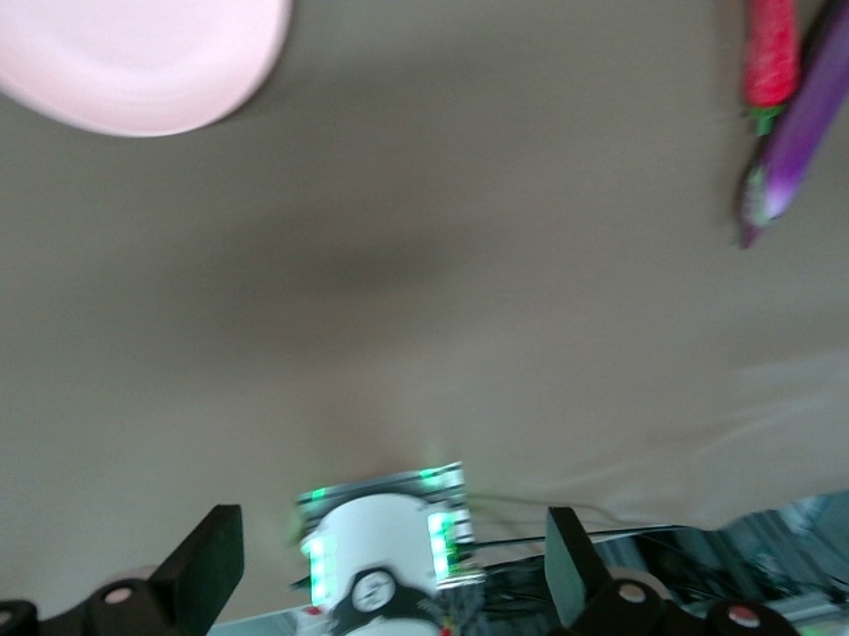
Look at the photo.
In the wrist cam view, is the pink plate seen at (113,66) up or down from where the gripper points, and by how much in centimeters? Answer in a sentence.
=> I'd say 20.6 centimetres up.
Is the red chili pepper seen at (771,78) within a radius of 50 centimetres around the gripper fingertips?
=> Yes.
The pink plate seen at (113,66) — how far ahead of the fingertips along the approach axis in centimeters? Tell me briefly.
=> Close to 16.6 centimetres.
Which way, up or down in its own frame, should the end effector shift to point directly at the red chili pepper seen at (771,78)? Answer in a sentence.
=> The gripper should go up.
